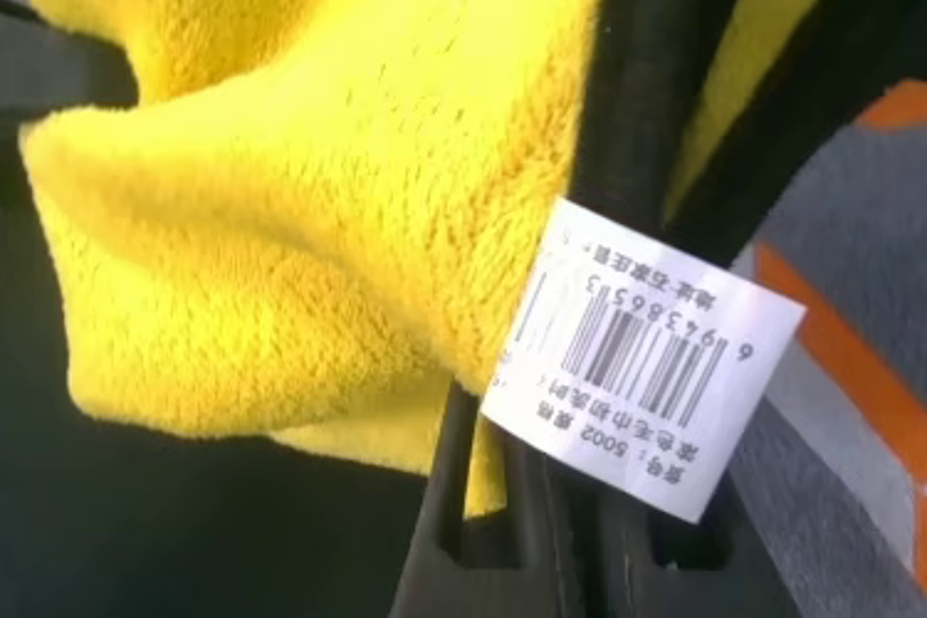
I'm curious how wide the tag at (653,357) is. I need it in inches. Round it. Roughly 1 inch.
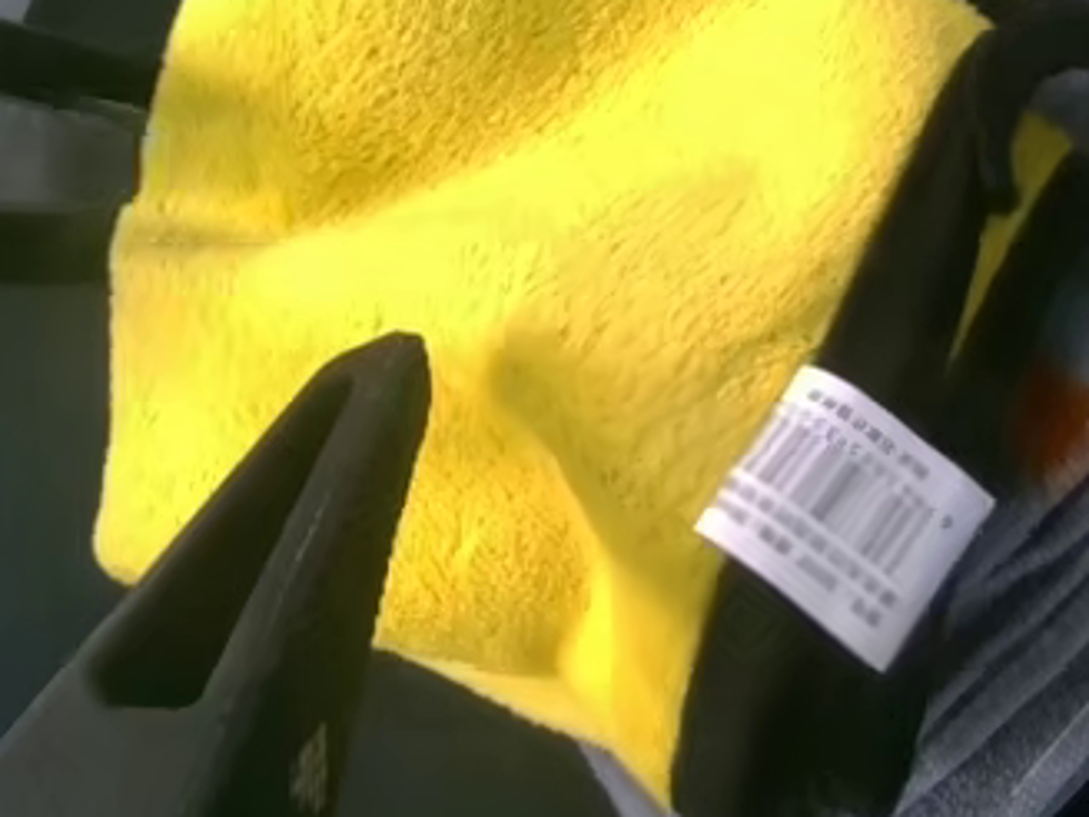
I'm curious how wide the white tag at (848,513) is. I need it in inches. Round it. Roughly 1 inch.
